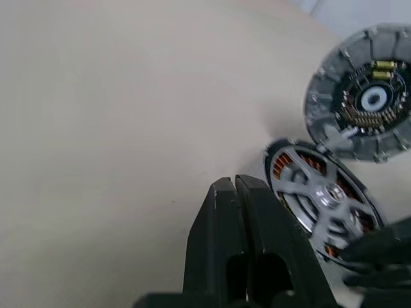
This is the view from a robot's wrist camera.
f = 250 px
Can you tell how far pixel (389, 109) is from the camera (centimetres)? Reply in plain English.
From where the picture was taken, pixel (389, 109) is about 16.7 cm away.
So how far away from us is the lid @ (362, 102) in this picture (centimetres)? Reply in plain English.
Relative to the camera, the lid @ (362, 102) sits at a depth of 17.0 cm.
Please report the distance between the lens and pixel (391, 105). Use centimetres. Reply in plain English.
Seen from the camera, pixel (391, 105) lies at a depth of 16.6 cm.
Estimate depth: pixel (301, 159). Use centimetres. Reply in plain English.
Measured from the camera, pixel (301, 159) is 17.0 cm away.
depth from camera for pixel (322, 211)
Use centimetres. Reply in plain English.
Pixel (322, 211) appears at a camera distance of 14.9 cm.
Pixel (226, 230) — depth (centimetres)? Reply in plain English.
The camera's distance to pixel (226, 230) comes out to 6.6 cm.
Distance of pixel (287, 224) from the lens (centimetres)? Reply in plain English.
The picture puts pixel (287, 224) at a depth of 6.9 cm.
